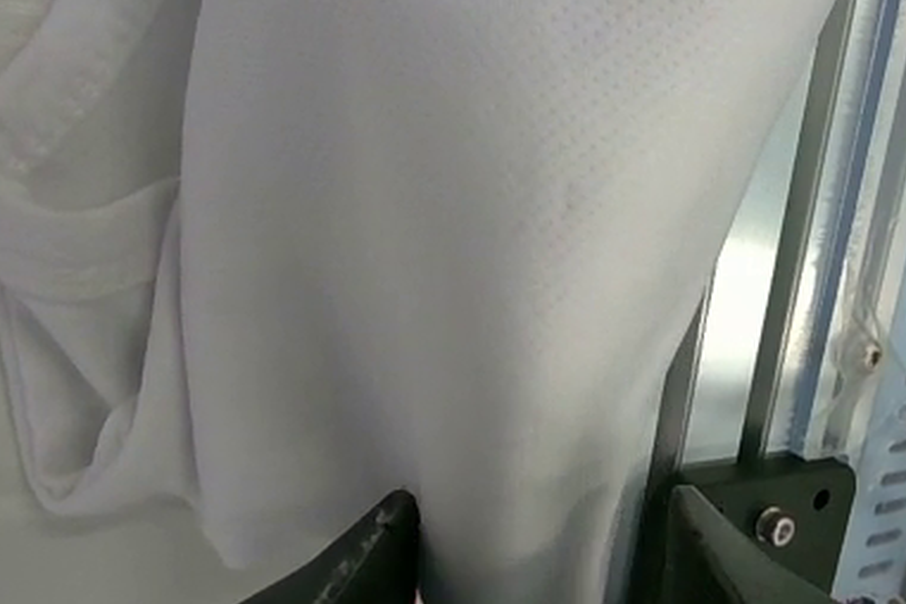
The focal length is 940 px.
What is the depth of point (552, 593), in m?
0.144
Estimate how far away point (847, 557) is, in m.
0.286
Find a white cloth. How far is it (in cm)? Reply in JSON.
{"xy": [476, 67], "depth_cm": 11.3}
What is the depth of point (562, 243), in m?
0.118
